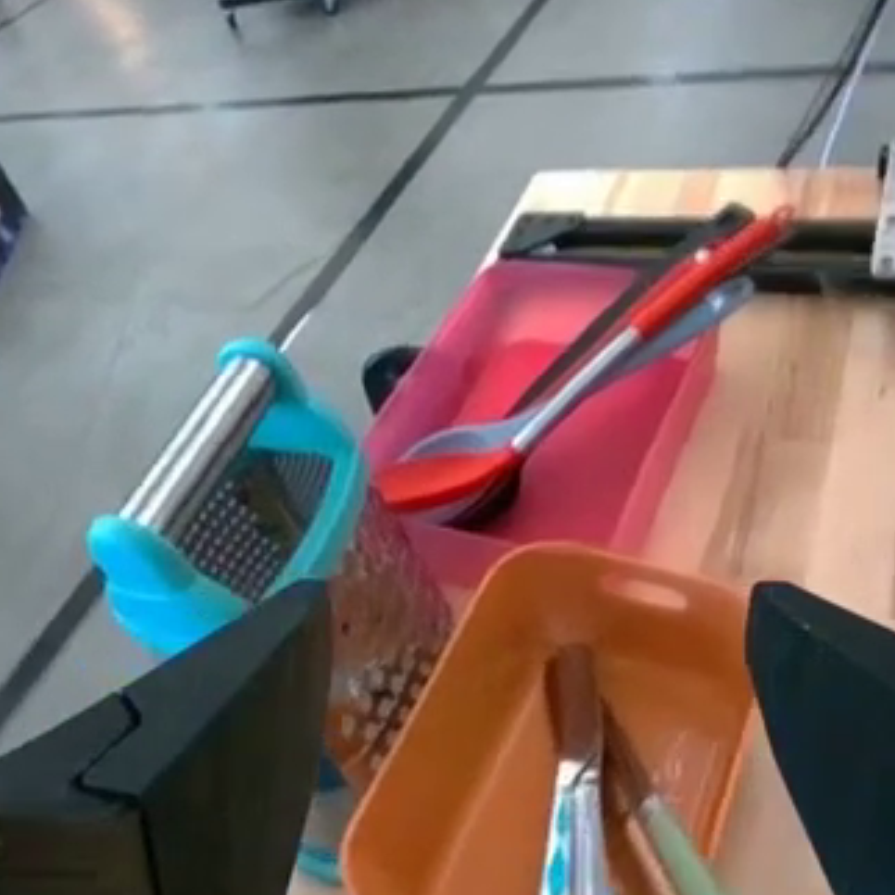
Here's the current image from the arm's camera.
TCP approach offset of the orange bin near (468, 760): 0.280 meters
